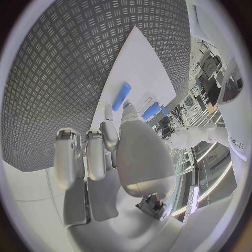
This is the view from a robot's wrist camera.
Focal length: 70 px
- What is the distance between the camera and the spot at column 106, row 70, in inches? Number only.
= 3.4
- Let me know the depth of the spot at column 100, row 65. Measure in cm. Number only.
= 7.7
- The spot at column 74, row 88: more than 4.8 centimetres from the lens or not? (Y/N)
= Y
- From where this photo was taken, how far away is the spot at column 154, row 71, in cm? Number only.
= 12.2
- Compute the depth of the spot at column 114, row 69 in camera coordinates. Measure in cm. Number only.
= 8.9
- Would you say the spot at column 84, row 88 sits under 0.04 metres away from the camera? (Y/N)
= N
